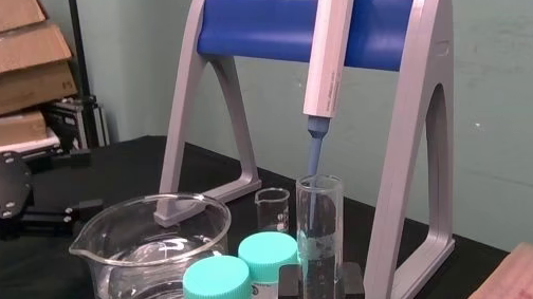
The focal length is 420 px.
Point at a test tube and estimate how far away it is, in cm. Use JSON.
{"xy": [317, 191], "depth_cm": 14.9}
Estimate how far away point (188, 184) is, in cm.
64.2
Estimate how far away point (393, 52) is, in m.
0.34
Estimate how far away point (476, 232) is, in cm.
75.7
